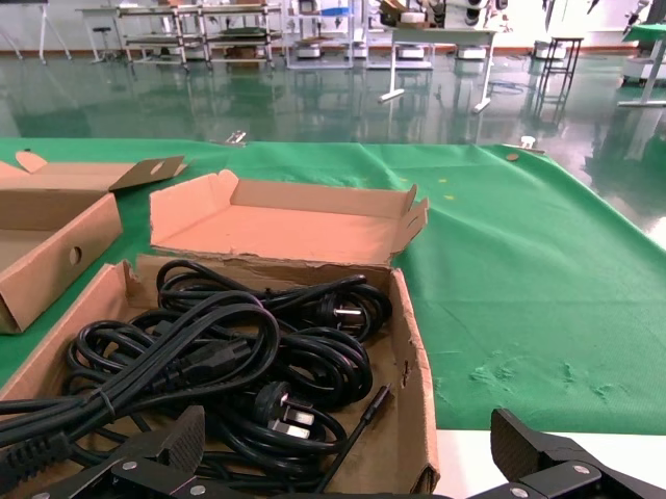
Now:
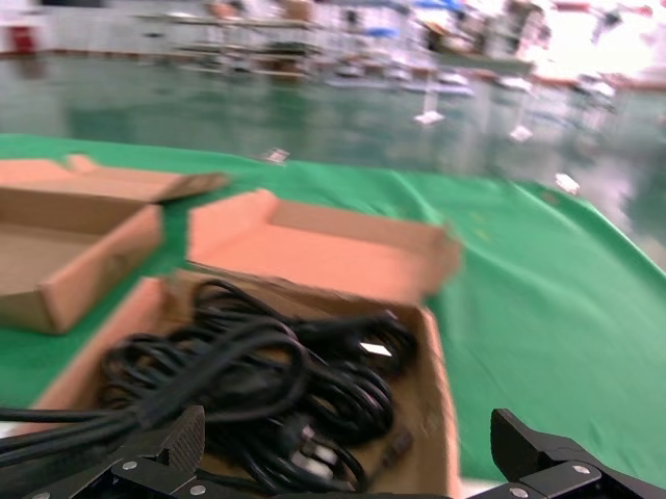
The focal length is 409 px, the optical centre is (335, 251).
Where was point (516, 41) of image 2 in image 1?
[476, 11]
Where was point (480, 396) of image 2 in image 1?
[456, 349]
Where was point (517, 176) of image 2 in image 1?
[483, 143]
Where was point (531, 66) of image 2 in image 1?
[491, 35]
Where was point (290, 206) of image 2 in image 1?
[255, 185]
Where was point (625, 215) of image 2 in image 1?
[590, 176]
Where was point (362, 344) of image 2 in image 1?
[337, 311]
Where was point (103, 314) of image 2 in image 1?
[66, 308]
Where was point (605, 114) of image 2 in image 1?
[562, 79]
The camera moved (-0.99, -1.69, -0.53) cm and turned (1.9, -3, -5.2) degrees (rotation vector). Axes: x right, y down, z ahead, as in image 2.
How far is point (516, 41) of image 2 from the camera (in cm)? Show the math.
In image 1: (476, 11)
Lens distortion: small
Corrected for the turn = (476, 11) rotated by (-1.9, 3, 5.2) degrees = (518, 39)
Parallax in x = 518 − 516 = 2 px, too small to triangulate
Depth ≈ 274.2 cm
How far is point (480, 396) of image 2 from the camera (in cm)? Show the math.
In image 1: (456, 349)
Lens distortion: small
Corrected for the turn = (456, 349) rotated by (-1.9, 3, 5.2) degrees = (471, 377)
Parallax in y = 377 − 396 = -19 px
Pixels from centre = 377 − 251 = 126 px
Depth = (focal length × move down − pixels from centre × move ahead) / parallax = (409 × (-1.69) − 126 × (-0.53)) / (-19) = (-691.21 − (-66.78)) / (-19) = -624.43 / (-19) = 32.9 cm
